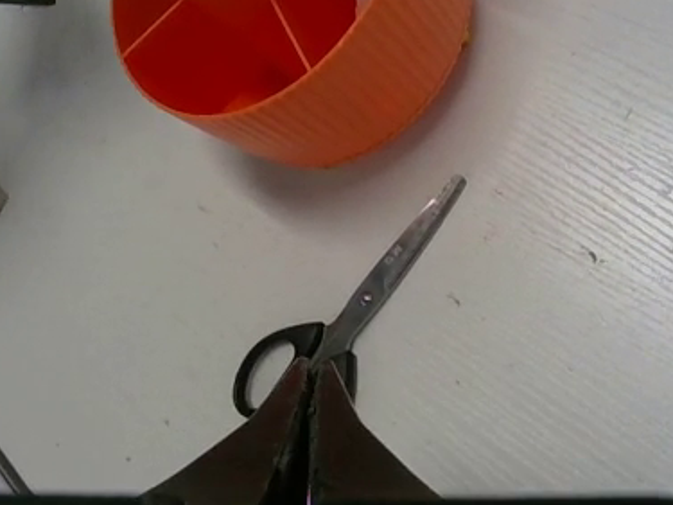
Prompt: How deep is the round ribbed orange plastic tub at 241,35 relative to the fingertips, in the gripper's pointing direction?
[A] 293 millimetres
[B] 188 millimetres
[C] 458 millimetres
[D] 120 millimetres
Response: B

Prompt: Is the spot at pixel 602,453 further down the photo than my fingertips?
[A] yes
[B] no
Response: A

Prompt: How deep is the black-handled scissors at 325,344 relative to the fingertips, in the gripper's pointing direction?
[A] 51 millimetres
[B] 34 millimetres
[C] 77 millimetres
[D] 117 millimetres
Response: D

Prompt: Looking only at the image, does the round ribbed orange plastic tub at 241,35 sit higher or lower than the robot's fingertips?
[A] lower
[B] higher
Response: B

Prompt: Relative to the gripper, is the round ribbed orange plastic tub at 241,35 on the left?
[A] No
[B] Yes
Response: B

